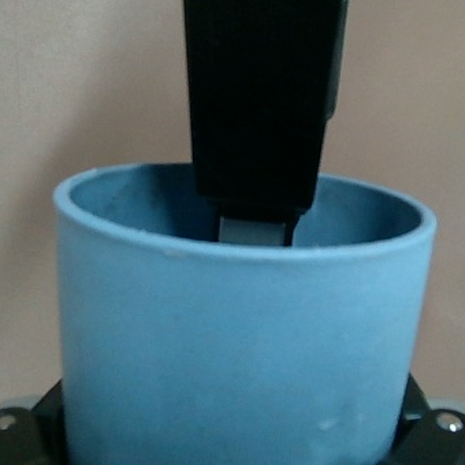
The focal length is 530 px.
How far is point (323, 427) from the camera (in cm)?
8.8
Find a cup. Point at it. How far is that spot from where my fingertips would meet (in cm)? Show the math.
Where the fingertips would meet: at (243, 378), depth ≈ 16.4 cm
Cup: at (234, 371), depth ≈ 8.0 cm
Forward = object depth - fingertip depth = 8.0 - 16.4 = -8.4 cm
Right of the fingertips ≈ 0.4 cm
Down from the fingertips ≈ -3.3 cm
Total distance = √(forward² + right² + down²) = √((-8.4)² + 0.4² + (-3.3)²) = 9.0 cm
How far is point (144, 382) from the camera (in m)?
0.083
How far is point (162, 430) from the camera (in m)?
0.084
